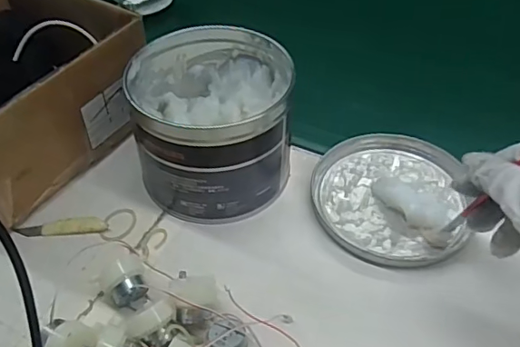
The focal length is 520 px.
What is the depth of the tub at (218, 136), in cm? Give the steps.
Endpoints: (207, 25), (207, 222)
Physical span ≈ 16.3 cm
Span in the image = 222 - 25 = 197 px
Depth = focal length · physical span / span in the image = 520 · 16.3 / 197 = 43.0 cm
